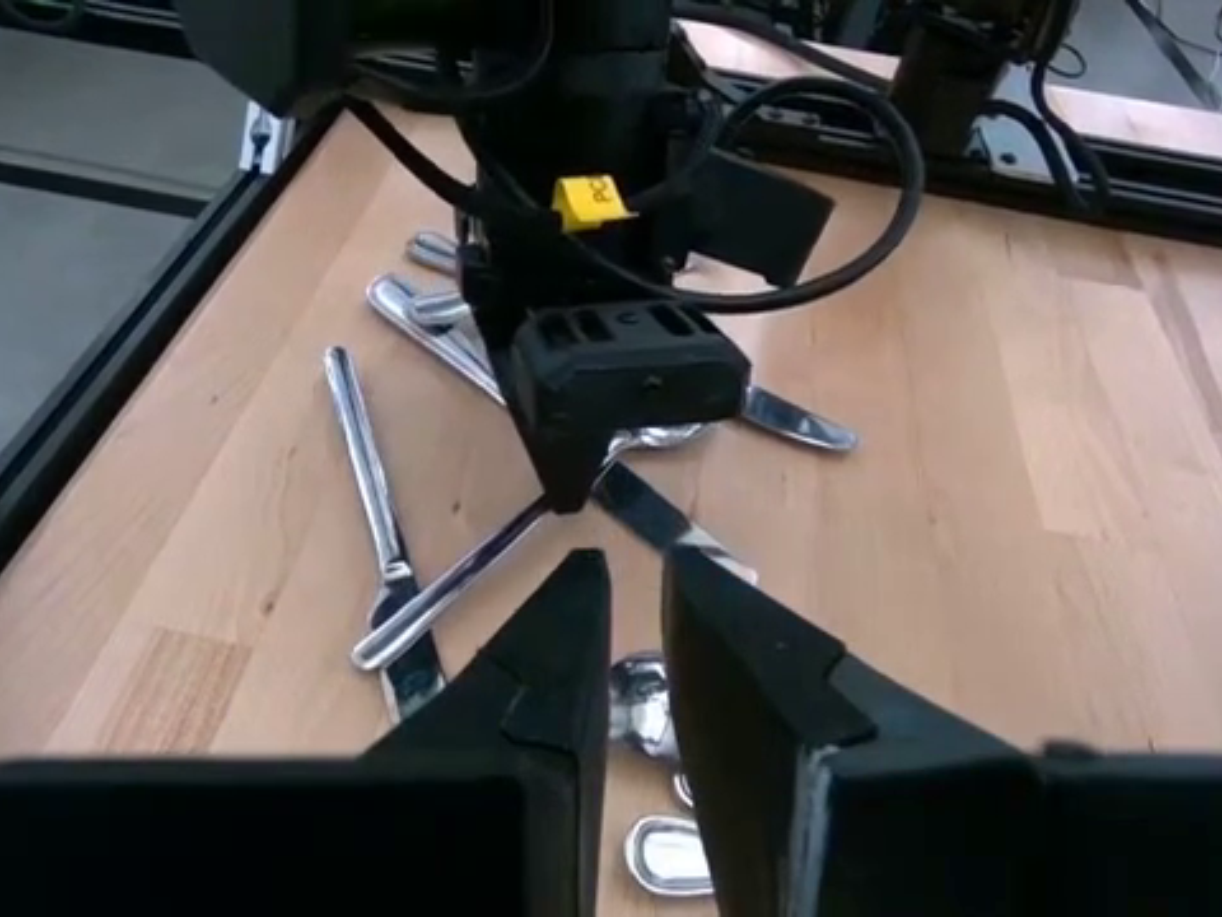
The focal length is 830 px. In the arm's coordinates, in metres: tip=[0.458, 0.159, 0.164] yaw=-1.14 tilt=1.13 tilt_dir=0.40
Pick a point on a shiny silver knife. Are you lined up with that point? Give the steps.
Shiny silver knife: at (775, 416)
Spot straight below the gripper: below the picture
Gap right in the picture: about 0.092 m
Gap up in the picture: about 0.199 m
Picture right, in the arm's axes = (cos(yaw), sin(yaw)) = (cos(-1.14), sin(-1.14)) = (0.418, -0.909)
Picture up, in the arm's axes = (-sin(yaw), cos(yaw)) = (0.909, 0.418)
Move = gap right * picture right + gap up * picture up = 0.092 * (0.418, -0.909) + 0.199 * (0.909, 0.418) = (0.219, 0.000) m
New position = tip + move = (0.458, 0.159) + (0.219, 0.000) = (0.677, 0.159) m
Length of the move = sqrt(0.219^2 + 0.000^2) = 0.219 m
Lined up (within 0.02 m)? 0.219 >= 0.02, so no
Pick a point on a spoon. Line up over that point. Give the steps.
Spoon: at (395, 635)
Spot straight below the gripper: below the picture
Gap right in the picture: about -0.055 m
Gap up in the picture: about 0.086 m
Picture right, in the arm's axes = (cos(yaw), sin(yaw)) = (cos(-1.14), sin(-1.14)) = (0.418, -0.909)
Picture up, in the arm's axes = (-sin(yaw), cos(yaw)) = (0.909, 0.418)
Move = gap right * picture right + gap up * picture up = -0.055 * (0.418, -0.909) + 0.086 * (0.909, 0.418) = (0.055, 0.086) m
New position = tip + move = (0.458, 0.159) + (0.055, 0.086) = (0.513, 0.245) m
Length of the move = sqrt(0.055^2 + 0.086^2) = 0.102 m
Already lined up (within 0.02 m)? 0.102 >= 0.02, so no
